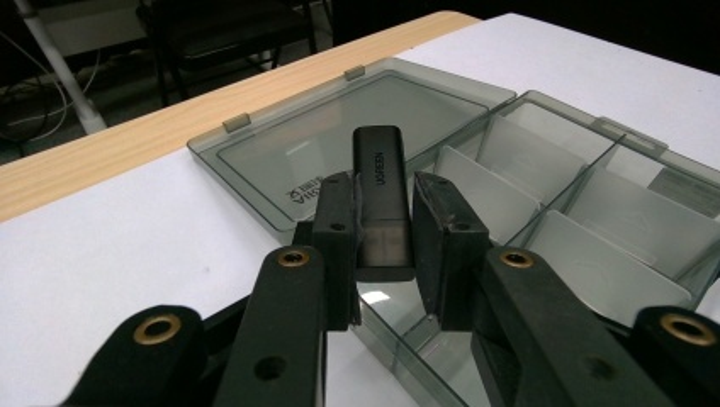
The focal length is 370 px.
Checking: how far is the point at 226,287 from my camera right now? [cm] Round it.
Roughly 19 cm.
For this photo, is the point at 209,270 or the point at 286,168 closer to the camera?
The point at 209,270.
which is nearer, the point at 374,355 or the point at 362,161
The point at 362,161.
